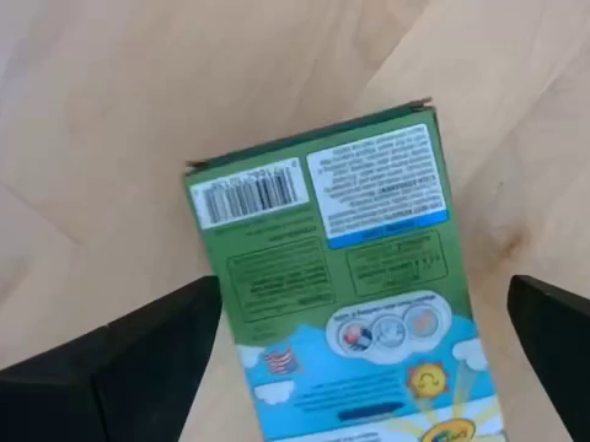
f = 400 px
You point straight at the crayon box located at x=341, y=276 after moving 0.2 in to the left and 0.1 in up.
